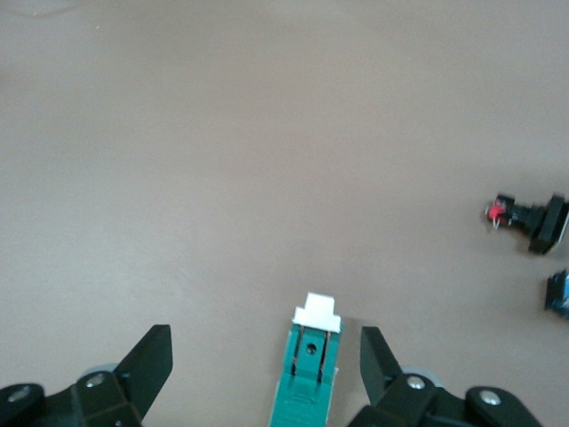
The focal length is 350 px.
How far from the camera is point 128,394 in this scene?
0.374 feet

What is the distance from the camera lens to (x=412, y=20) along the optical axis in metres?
0.48

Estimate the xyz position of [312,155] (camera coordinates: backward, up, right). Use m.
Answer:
(-0.406, 0.073, 0.030)

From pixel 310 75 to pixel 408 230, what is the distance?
0.804 ft

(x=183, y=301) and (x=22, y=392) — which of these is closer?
(x=22, y=392)

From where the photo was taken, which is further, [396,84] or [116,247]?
[396,84]

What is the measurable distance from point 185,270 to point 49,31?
492 millimetres

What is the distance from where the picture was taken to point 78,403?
0.10 m

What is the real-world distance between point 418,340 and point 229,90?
37.5 centimetres

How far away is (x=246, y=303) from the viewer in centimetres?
34.5

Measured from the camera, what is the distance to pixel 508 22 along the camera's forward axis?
457 mm

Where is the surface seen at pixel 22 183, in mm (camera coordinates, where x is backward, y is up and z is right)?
(-437, 43, -338)

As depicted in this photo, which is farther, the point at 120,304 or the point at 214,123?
the point at 214,123

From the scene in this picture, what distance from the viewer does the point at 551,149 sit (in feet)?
1.24

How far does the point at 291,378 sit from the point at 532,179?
0.32 metres

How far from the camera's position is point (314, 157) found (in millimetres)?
405

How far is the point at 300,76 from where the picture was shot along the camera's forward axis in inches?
18.05
